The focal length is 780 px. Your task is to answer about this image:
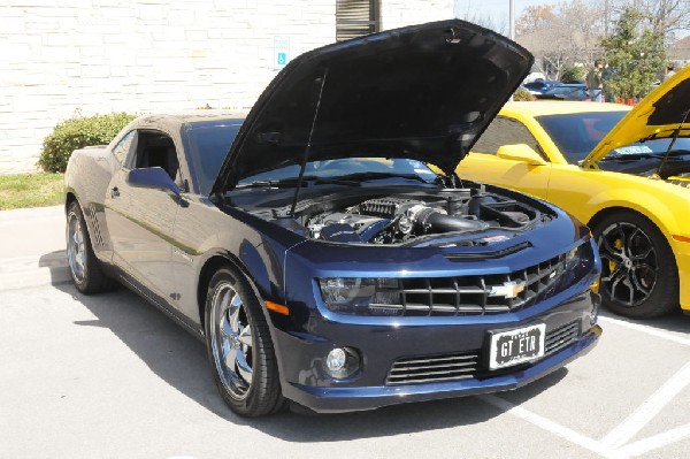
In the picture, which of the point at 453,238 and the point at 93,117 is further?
the point at 93,117

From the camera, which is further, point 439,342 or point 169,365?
point 169,365

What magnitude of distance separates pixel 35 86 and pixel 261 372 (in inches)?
406

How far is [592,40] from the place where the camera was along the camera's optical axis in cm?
6712

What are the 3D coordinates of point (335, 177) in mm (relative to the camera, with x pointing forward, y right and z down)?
(4773, -60, -317)

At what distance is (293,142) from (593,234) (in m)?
2.44

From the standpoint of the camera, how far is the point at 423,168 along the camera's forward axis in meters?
5.26

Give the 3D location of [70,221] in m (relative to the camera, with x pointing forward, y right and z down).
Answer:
(6.38, -2.25, -0.07)

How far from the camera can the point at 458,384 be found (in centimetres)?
343

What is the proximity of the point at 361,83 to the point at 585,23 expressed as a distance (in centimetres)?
6820

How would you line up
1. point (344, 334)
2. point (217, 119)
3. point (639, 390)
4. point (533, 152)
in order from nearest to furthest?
1. point (344, 334)
2. point (639, 390)
3. point (217, 119)
4. point (533, 152)

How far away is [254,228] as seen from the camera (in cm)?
371

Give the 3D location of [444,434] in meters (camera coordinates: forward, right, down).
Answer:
(3.58, 0.46, 0.94)

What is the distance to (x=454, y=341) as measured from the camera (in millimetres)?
3367

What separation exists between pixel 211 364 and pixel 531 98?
1615cm

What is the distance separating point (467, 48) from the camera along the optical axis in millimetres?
4277

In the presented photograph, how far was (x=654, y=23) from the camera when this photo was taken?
38.7 meters

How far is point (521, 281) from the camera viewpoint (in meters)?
3.54

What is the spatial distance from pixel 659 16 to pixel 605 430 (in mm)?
40007

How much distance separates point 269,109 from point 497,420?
188 cm

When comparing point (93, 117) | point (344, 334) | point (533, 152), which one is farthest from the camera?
point (93, 117)

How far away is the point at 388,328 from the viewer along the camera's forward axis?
3.29 m

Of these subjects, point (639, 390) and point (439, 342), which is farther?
point (639, 390)
